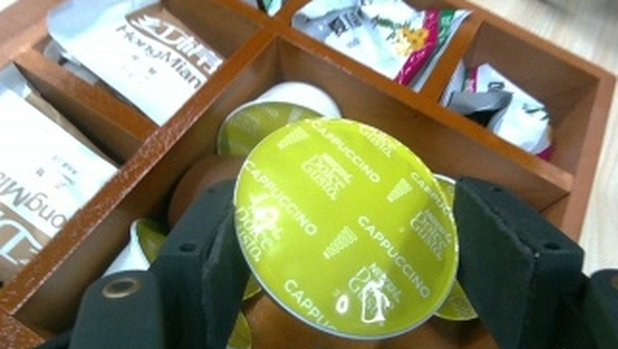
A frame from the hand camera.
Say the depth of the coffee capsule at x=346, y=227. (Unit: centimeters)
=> 8.9 centimeters
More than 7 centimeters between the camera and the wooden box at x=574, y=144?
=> Yes
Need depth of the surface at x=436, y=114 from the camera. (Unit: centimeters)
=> 15.0 centimeters
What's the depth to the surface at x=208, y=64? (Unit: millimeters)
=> 166 millimeters
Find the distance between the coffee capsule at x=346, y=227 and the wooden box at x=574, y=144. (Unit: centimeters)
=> 11.9 centimeters
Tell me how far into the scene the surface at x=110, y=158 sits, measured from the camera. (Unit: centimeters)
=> 14.6 centimeters
